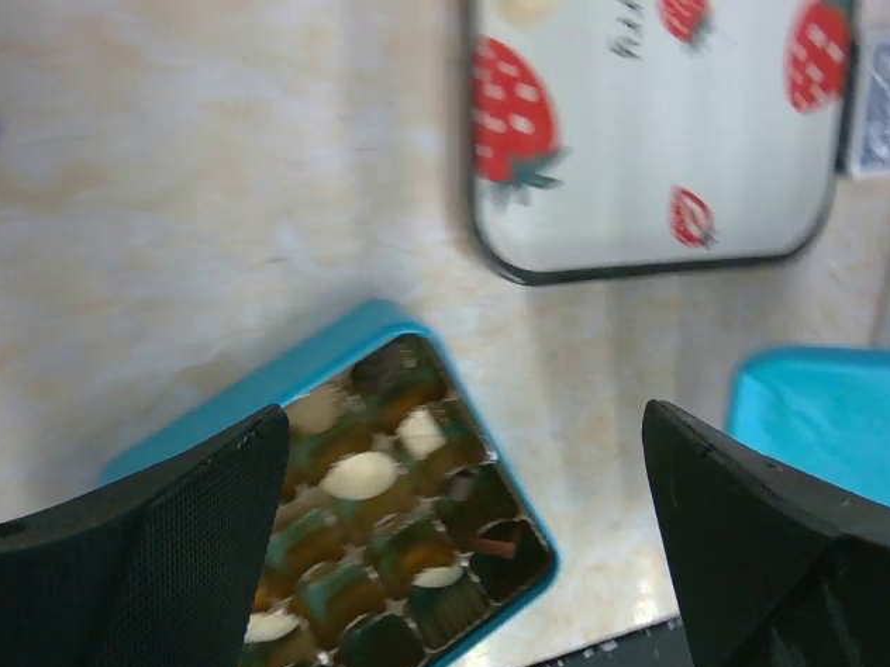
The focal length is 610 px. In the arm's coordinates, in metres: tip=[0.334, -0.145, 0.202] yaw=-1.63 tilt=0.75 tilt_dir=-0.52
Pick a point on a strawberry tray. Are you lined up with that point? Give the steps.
Strawberry tray: at (656, 104)
Spot straight below the gripper: (330, 305)
Error right in the image ≈ 0.194 m
Error up in the image ≈ 0.110 m
Image right, in the arm's axes = (cos(yaw), sin(yaw)) = (cos(-1.63), sin(-1.63)) = (-0.059, -0.998)
Image up, in the arm's axes = (-sin(yaw), cos(yaw)) = (0.998, -0.059)
Move = error right · image right + error up · image up = 0.194 · (-0.059, -0.998) + 0.110 · (0.998, -0.059) = (0.098, -0.200) m
New position = tip + move = (0.334, -0.145) + (0.098, -0.200) = (0.432, -0.345) m
Length of the move = √(0.098² + (-0.200)²) = 0.223 m
Lined up (within 0.02 m)? 0.223 ≥ 0.02, so no
